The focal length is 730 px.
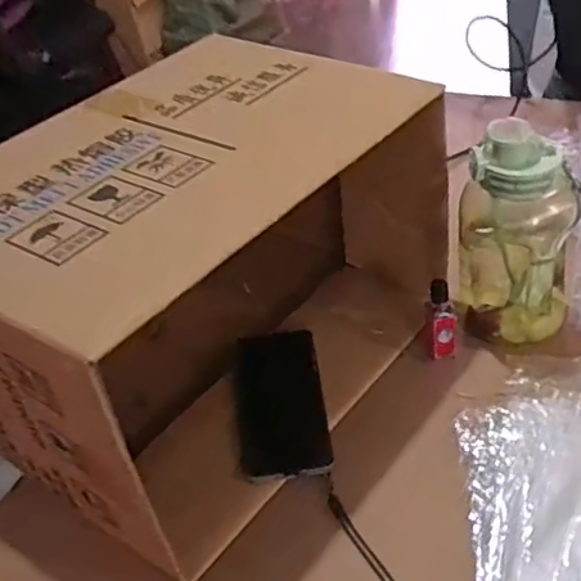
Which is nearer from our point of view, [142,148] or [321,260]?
[142,148]

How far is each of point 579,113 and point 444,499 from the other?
66.6 cm

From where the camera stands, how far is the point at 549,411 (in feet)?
1.991

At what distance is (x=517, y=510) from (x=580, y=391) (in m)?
0.145

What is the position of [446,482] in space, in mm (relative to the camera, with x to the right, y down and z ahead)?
(142, 174, 634)

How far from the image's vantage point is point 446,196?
70.9cm

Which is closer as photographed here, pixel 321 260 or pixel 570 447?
pixel 570 447

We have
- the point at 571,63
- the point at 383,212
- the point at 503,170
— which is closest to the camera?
the point at 503,170

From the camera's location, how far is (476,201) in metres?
0.665

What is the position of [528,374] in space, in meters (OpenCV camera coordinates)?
(0.229, 0.081, 0.668)

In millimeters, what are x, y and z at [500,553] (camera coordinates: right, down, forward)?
(161, 202, 527)

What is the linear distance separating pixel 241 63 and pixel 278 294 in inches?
9.04

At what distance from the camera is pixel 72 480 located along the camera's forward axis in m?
0.588

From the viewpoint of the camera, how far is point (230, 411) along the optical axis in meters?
0.665

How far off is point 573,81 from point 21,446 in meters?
0.965

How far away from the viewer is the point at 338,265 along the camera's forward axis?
803 millimetres

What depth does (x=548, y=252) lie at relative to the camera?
63.7 centimetres

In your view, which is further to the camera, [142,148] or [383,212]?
[383,212]

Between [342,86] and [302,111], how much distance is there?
5.0cm

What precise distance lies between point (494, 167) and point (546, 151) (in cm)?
5.0

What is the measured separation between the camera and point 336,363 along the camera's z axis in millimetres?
744

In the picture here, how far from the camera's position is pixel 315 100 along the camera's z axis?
640mm

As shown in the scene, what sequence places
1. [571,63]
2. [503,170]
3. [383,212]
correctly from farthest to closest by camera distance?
[571,63], [383,212], [503,170]
